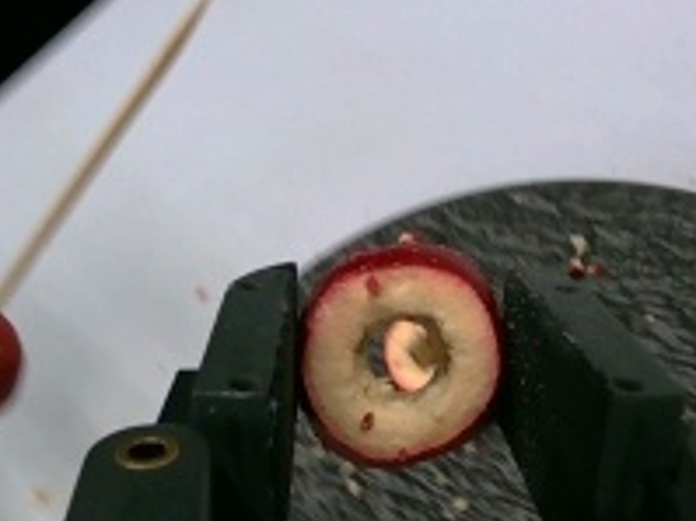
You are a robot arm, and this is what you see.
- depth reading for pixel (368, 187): 29 centimeters
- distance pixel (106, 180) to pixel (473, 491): 25 centimeters
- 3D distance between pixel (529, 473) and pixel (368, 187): 20 centimeters
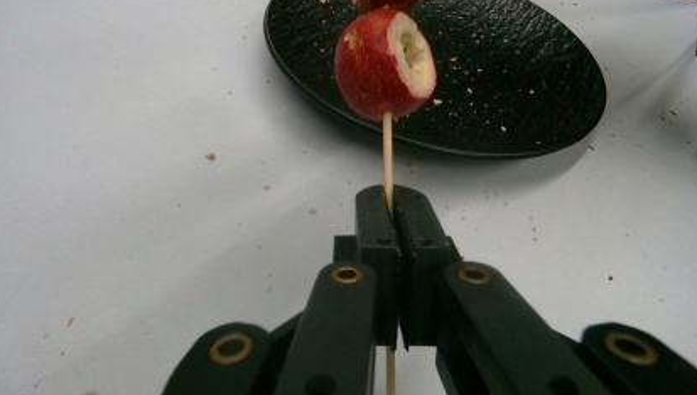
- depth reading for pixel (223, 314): 13 centimeters
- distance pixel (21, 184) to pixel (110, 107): 5 centimeters
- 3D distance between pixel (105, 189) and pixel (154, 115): 5 centimeters
